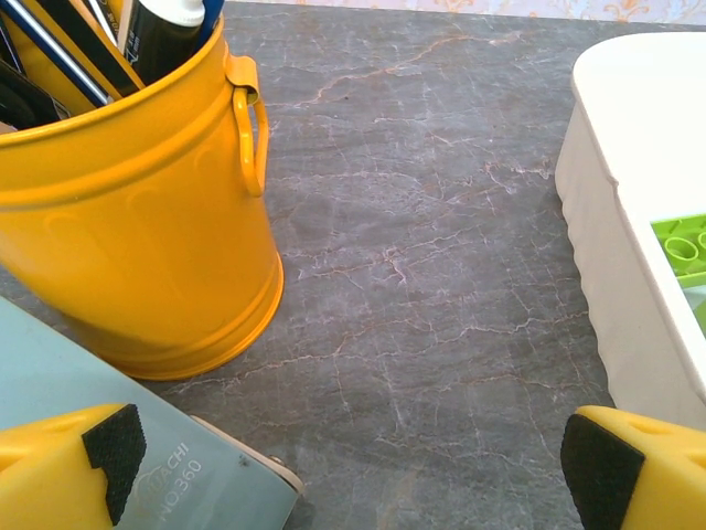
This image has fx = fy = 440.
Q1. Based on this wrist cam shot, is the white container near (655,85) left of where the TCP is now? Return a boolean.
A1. False

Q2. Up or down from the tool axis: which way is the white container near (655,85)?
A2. Up

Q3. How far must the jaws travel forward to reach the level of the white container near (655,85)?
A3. 16.5 cm

